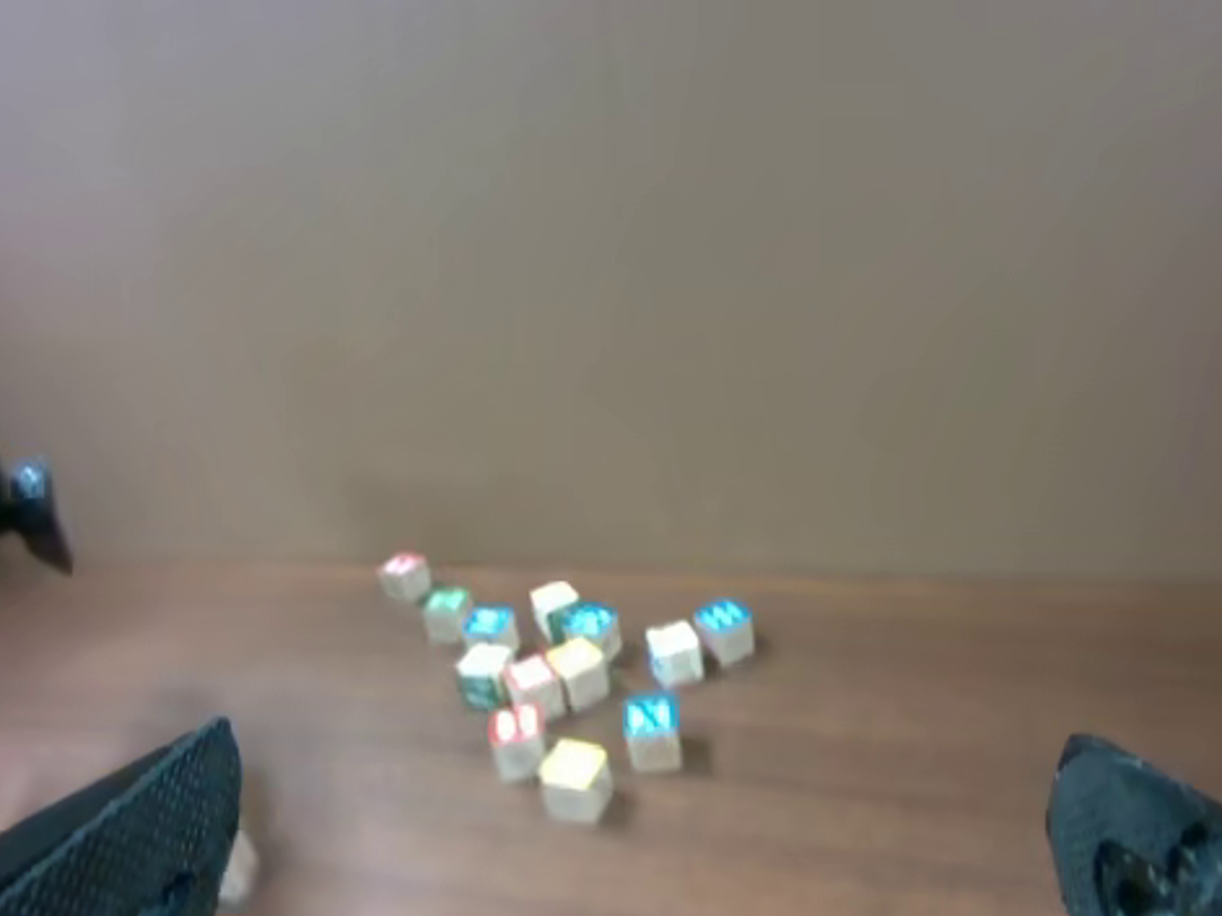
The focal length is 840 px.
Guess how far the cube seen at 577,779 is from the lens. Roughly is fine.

Maybe 18 inches.

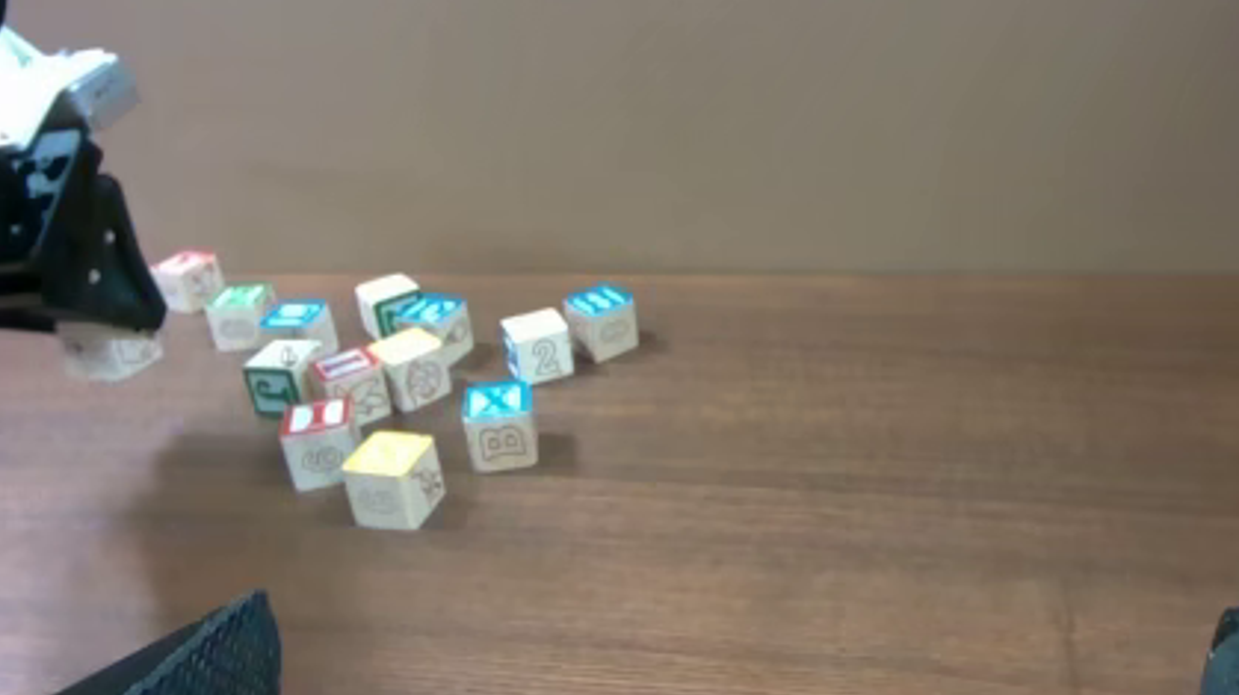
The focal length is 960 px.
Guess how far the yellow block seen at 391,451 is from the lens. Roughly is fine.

Maybe 16 inches.

